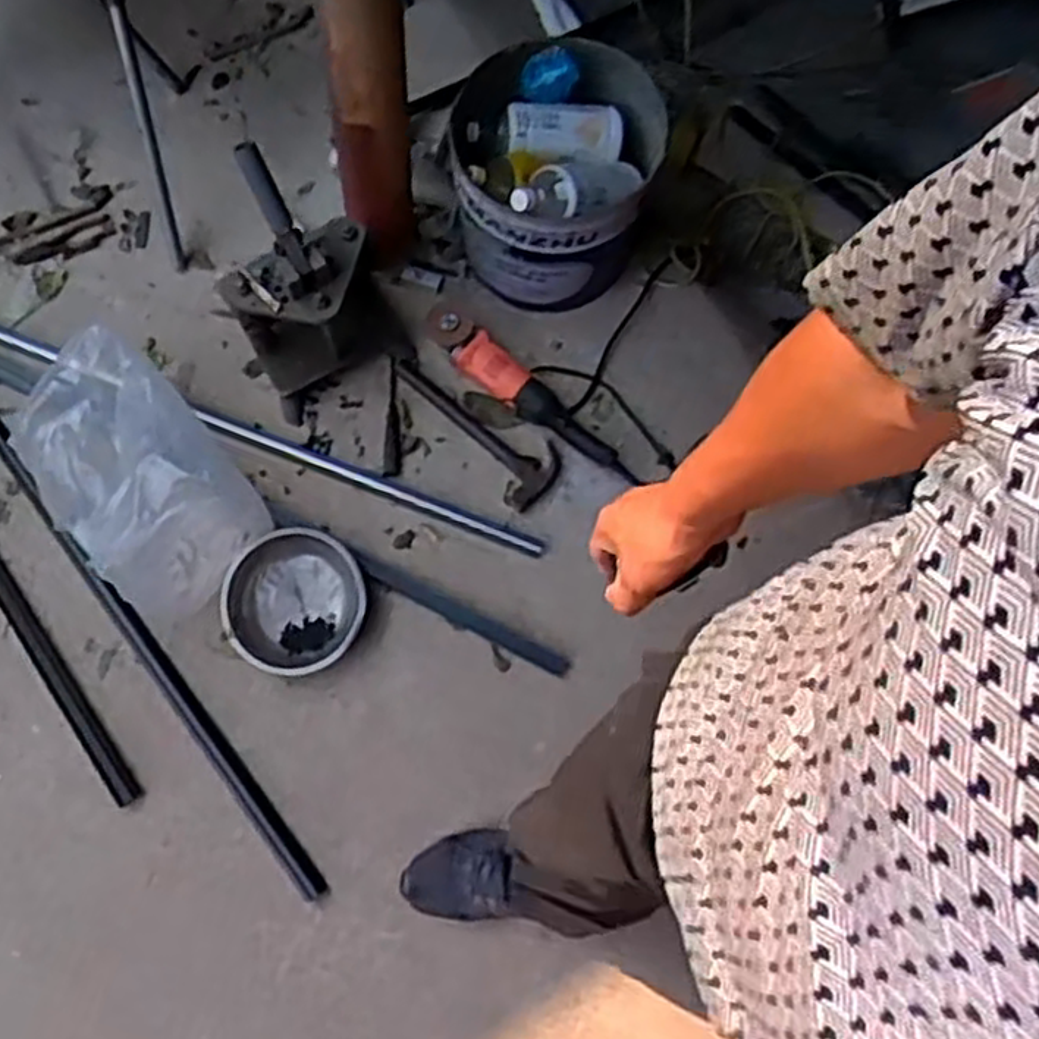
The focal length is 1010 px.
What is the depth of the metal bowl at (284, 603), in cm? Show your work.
Edges: (294, 527), (294, 679)
True span parallel to the image plane: about 22.4 cm
Span in pixels = 679 - 527 = 152 px
Depth = focal length * true span / span in pixels = 1010 * 22.4 / 152 = 148.8 cm
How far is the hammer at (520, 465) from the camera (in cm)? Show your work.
Edges: (392, 356), (526, 511)
True span parallel to the image plane: about 32.6 cm
Span in pixels = sqrt((526 - 392)^2 + (511 - 356)^2) = 205 px
Depth = focal length * true span / span in pixels = 1010 * 32.6 / 205 = 160.6 cm
